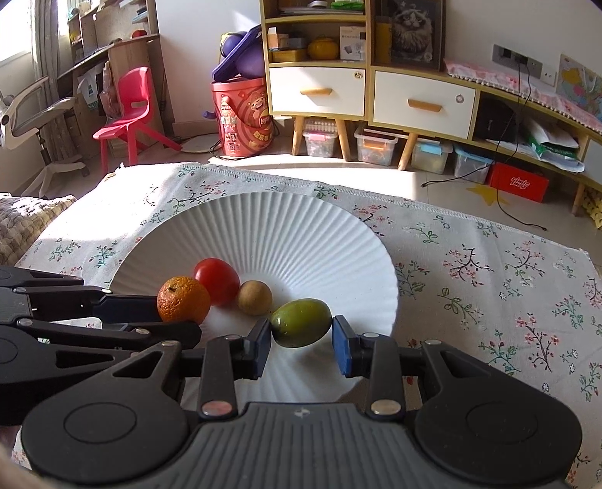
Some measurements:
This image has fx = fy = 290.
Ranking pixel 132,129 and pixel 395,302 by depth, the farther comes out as pixel 132,129.
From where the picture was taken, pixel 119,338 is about 10.4 cm away.
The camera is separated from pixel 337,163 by 112.6 cm.
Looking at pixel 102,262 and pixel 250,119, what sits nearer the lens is pixel 102,262.
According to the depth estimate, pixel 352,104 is 94.2 cm from the camera.
